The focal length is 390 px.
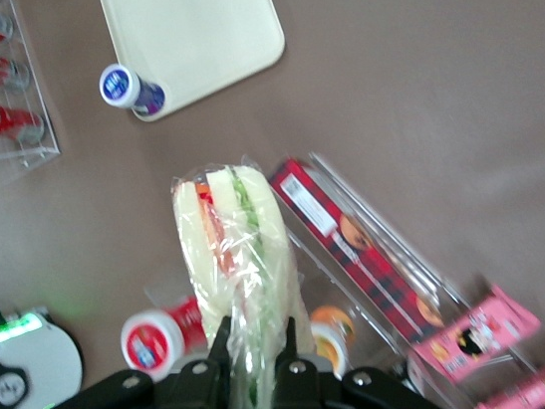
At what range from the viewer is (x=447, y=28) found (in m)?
0.479

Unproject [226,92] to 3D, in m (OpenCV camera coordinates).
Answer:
(-0.068, -0.169, 0.576)

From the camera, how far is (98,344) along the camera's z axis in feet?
2.132

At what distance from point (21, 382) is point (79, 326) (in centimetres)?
11.4

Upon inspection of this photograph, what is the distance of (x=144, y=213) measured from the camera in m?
0.621

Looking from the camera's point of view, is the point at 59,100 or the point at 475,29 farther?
the point at 59,100

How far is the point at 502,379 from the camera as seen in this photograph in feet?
1.489

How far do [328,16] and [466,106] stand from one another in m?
0.224

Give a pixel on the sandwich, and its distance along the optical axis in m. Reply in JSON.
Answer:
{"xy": [232, 249], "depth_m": 0.181}

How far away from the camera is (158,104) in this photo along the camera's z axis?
598 millimetres

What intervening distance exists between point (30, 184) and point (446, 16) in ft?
2.373

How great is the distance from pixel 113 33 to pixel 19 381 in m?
0.556

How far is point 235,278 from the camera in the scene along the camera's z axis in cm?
17.0

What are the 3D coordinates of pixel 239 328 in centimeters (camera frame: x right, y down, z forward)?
(-1.3, 4.9, 15.2)

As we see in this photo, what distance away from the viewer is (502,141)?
45.9 cm

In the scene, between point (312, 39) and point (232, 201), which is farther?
point (312, 39)

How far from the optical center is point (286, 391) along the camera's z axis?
9.6 cm

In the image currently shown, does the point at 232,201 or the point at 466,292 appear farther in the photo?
the point at 466,292
